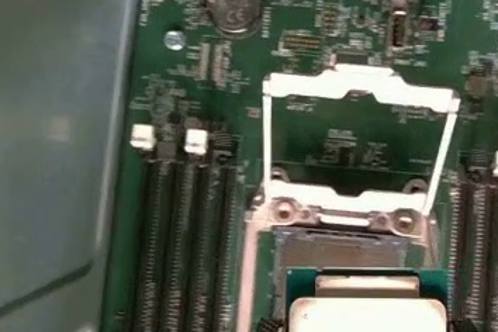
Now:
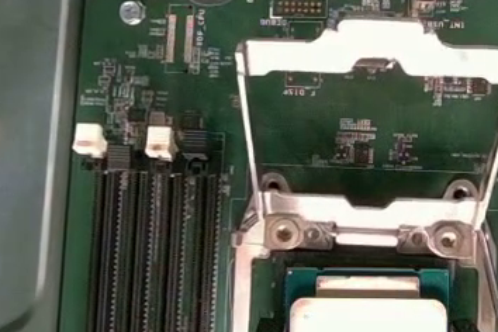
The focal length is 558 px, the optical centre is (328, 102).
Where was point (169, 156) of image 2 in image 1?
[203, 152]
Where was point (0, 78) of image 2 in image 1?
[85, 89]
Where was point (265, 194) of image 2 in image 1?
[271, 183]
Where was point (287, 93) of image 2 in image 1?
[290, 108]
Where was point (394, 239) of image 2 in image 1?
[365, 221]
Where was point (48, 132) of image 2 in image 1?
[108, 129]
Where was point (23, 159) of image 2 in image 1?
[93, 149]
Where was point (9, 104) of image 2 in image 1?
[88, 108]
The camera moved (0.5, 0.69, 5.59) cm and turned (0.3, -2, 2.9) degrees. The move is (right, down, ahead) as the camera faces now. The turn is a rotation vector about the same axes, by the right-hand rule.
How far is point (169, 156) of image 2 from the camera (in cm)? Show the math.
In image 1: (203, 152)
Lens distortion: small
Without the rotation = (203, 152) rotated by (-0.3, 2, -2.9) degrees = (226, 160)
Parallax in x = 226 - 169 = 57 px
Pixels from centre = 226 - 328 = -102 px
Depth = (focal length * move right - pixels from centre * move ahead) / parallax = (558 * 0.5 - (-102) * 5.59) / 57 = (279 - (-570.18)) / 57 = 849.18 / 57 = 14.9 cm
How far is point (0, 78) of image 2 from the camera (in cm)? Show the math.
In image 1: (85, 89)
Lens distortion: small
Without the rotation = (85, 89) rotated by (-0.3, 2, -2.9) degrees = (108, 104)
Parallax in x = 108 - 0 = 108 px
Pixels from centre = 108 - 328 = -220 px
Depth = (focal length * move right - pixels from centre * move ahead) / parallax = (558 * 0.5 - (-220) * 5.59) / 108 = (279 - (-1229.8)) / 108 = 1508.8 / 108 = 14.0 cm
